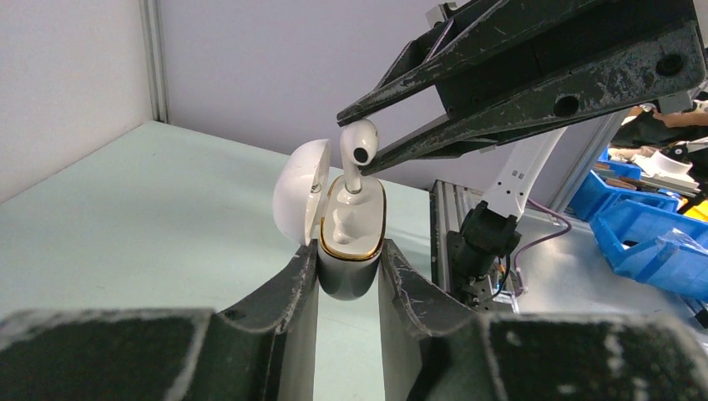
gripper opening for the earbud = 1.2cm.
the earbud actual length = 2.7cm.
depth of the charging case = 12.7cm.
